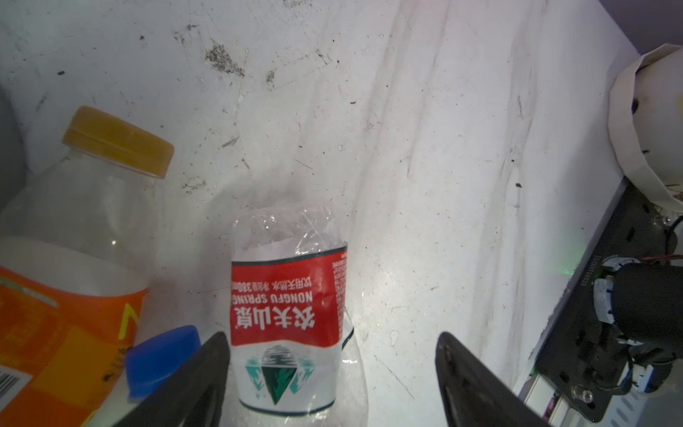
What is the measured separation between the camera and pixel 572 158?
0.760ft

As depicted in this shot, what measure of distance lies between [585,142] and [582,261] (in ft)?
0.360

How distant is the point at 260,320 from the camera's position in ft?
0.363

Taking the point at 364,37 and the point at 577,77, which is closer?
the point at 364,37

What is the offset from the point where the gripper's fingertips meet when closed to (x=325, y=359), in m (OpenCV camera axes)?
(-0.004, 0.013, 0.015)

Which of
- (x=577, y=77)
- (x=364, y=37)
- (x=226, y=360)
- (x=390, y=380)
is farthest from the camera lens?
(x=577, y=77)

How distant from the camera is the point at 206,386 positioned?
0.253 feet

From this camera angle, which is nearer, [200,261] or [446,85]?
[200,261]

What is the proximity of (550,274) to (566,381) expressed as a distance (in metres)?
0.080

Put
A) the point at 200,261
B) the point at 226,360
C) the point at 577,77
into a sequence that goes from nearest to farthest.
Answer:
the point at 226,360, the point at 200,261, the point at 577,77

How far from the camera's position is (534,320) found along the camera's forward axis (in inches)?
8.06

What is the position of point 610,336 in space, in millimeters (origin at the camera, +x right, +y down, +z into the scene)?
(234, 100, 204)

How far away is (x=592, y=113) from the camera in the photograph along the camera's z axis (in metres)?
0.243

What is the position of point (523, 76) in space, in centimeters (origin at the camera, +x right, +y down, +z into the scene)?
(17.9, -11.8, 22.8)

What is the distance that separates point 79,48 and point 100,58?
12mm

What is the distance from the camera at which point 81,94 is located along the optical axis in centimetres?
14.7

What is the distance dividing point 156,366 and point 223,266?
5.7 centimetres

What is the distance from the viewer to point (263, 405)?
108 mm

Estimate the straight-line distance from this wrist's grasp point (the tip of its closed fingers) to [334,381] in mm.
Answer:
29

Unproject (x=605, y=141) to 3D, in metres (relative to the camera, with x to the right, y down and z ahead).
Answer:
(0.274, -0.065, 0.244)

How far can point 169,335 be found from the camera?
4.62 inches

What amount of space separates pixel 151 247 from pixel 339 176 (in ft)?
0.420

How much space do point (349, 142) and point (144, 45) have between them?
0.147 metres

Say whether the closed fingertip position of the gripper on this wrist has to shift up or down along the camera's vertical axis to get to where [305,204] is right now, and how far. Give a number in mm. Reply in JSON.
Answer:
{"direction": "up", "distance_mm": 54}

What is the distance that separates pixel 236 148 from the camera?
0.538 feet

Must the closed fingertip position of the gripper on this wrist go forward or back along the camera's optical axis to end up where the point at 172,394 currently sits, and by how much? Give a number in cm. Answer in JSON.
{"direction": "back", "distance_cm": 3.0}

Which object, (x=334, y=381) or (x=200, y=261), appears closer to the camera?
(x=334, y=381)
